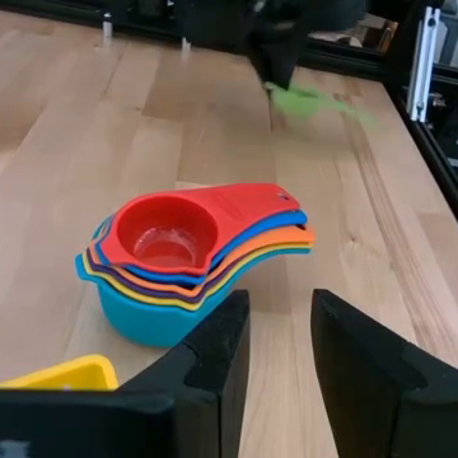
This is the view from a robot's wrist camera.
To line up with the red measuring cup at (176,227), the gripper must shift left.
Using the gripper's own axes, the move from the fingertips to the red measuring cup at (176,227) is 5.1 cm to the left, 2.9 cm down and 14.8 cm forward.
